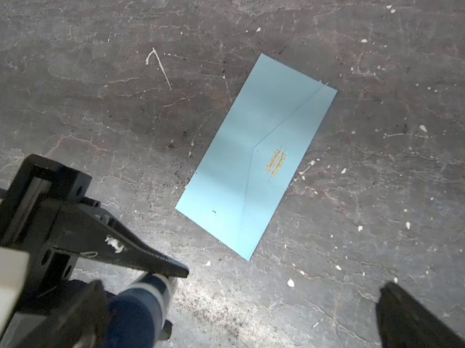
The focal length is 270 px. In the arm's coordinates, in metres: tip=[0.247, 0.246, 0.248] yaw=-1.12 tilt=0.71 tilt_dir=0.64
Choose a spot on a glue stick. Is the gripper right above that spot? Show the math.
Glue stick: at (137, 319)
Spot straight below the gripper: (274, 231)
Gap right in the image ≈ -0.041 m
Gap up in the image ≈ -0.012 m
Image right, in the arm's axes = (cos(yaw), sin(yaw)) = (cos(-1.12), sin(-1.12)) = (0.436, -0.900)
Image up, in the arm's axes = (-sin(yaw), cos(yaw)) = (0.900, 0.436)
Move = gap right * image right + gap up * image up = -0.041 * (0.436, -0.900) + (-0.012) * (0.900, 0.436) = (-0.029, 0.032) m
Target = tip + move = (0.247, 0.246) + (-0.029, 0.032) = (0.218, 0.278) m
Length of the move = sqrt((-0.029)^2 + 0.032^2) = 0.043 m
Lined up (within 0.02 m)? 0.043 >= 0.02, so no
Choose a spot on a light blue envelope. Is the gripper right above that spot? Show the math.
Light blue envelope: at (259, 154)
Spot straight below the gripper: (274, 231)
Gap right in the image ≈ -0.015 m
Gap up in the image ≈ 0.086 m
Image right, in the arm's axes = (cos(yaw), sin(yaw)) = (cos(-1.12), sin(-1.12)) = (0.436, -0.900)
Image up, in the arm's axes = (-sin(yaw), cos(yaw)) = (0.900, 0.436)
Move = gap right * image right + gap up * image up = -0.015 * (0.436, -0.900) + 0.086 * (0.900, 0.436) = (0.071, 0.051) m
Target = tip + move = (0.247, 0.246) + (0.071, 0.051) = (0.318, 0.297) m
Length of the move = sqrt(0.071^2 + 0.051^2) = 0.087 m
Lined up (within 0.02 m)? 0.087 >= 0.02, so no
